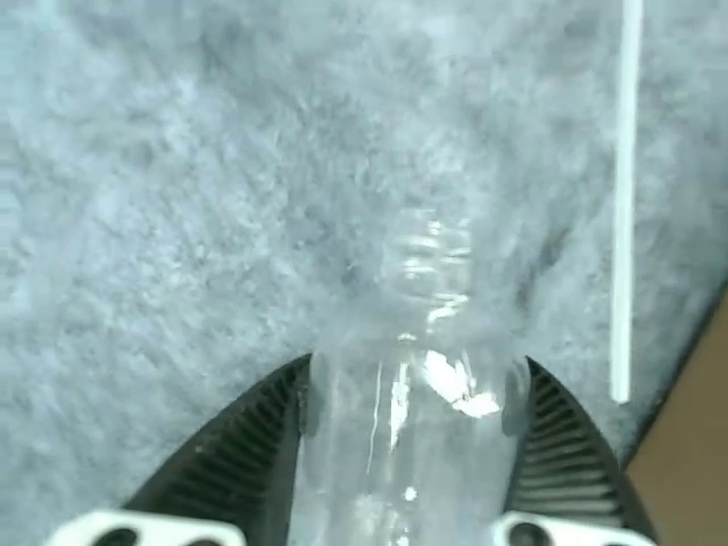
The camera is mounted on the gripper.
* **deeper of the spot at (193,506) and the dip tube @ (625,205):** dip tube @ (625,205)
